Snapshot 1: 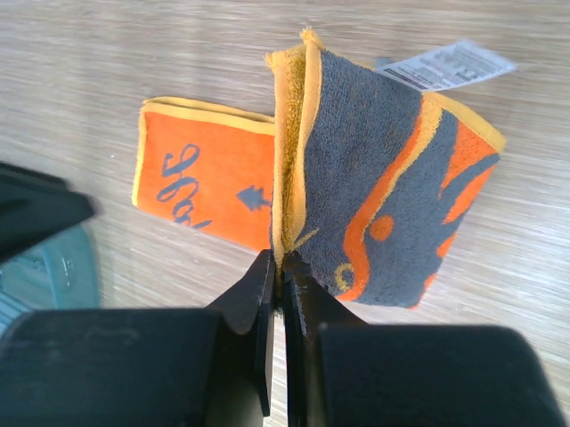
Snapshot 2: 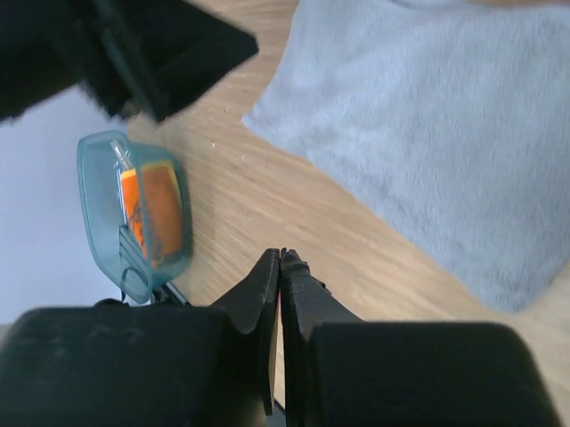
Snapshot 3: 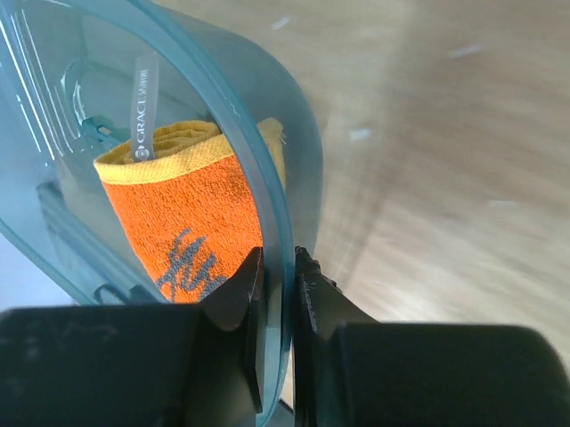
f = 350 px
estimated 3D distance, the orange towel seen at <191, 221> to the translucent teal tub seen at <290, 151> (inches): 2.4
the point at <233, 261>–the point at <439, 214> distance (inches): 3.7
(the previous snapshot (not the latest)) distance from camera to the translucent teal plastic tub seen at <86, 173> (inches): 26.9
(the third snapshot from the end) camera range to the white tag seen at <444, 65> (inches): 9.5
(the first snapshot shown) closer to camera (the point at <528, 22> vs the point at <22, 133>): point at <528, 22>
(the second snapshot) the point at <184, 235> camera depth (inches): 20.3
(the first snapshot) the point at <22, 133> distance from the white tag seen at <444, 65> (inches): 20.8
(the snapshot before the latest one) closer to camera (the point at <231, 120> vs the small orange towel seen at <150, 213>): point at <231, 120>
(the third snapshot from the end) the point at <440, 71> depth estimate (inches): 9.6
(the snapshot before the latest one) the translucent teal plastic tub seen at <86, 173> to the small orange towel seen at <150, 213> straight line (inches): 11.6
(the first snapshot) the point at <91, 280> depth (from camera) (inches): 18.9
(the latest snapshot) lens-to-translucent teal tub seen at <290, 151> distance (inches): 7.0
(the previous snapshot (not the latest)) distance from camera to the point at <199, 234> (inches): 19.6
